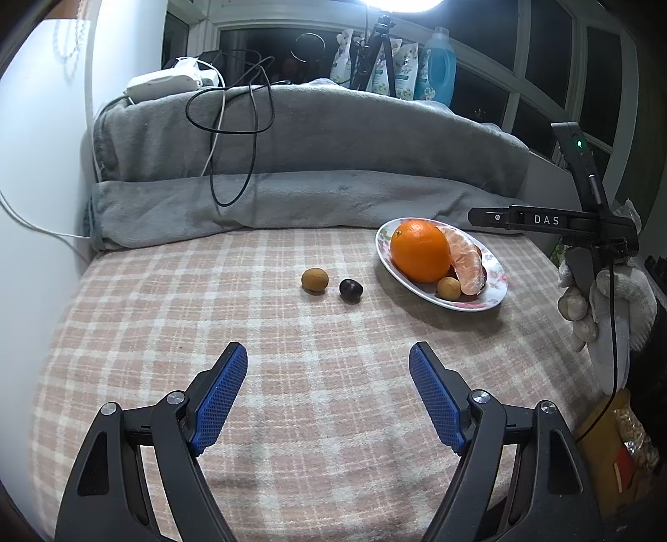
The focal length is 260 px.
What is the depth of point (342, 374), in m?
0.200
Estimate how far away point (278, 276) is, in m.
0.283
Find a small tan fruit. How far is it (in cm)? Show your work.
Location: (313, 279)
Opposite edges: (302, 275), (327, 283)
Size in the image = sqrt((327 - 302)^2 + (283 - 275)^2) = 26 px
True size: about 2.7 cm
Distance = focal length * true size / size in the image = 260 * 2.7 / 26 = 27.0 cm
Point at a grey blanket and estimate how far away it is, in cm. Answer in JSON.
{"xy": [329, 141], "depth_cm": 33.9}
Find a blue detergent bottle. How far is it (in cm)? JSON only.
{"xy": [436, 74], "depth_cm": 52.3}
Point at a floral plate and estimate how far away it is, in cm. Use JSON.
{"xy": [494, 292], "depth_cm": 25.8}
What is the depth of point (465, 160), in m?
0.387
